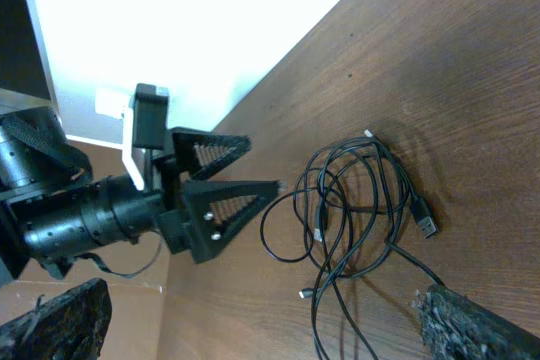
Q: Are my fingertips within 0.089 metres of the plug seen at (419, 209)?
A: No.
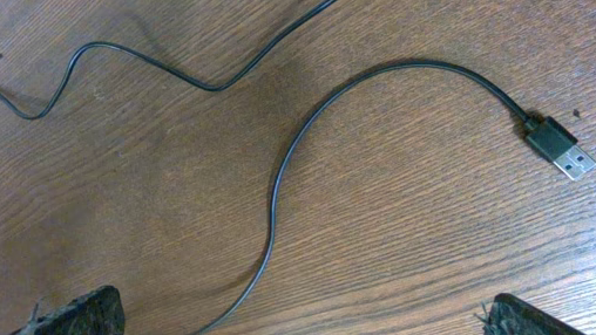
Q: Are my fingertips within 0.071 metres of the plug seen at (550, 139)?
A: No.
